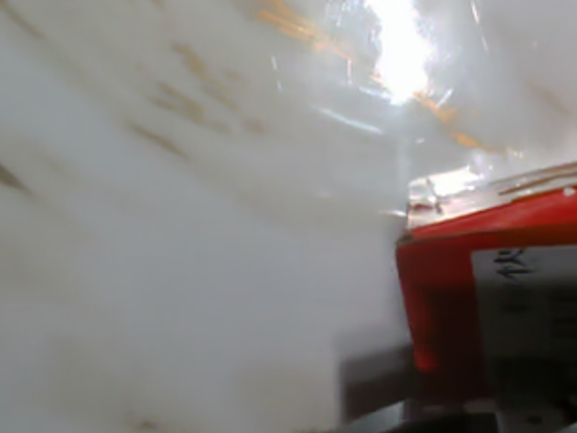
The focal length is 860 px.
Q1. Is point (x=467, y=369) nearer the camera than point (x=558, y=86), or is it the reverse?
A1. point (x=467, y=369)

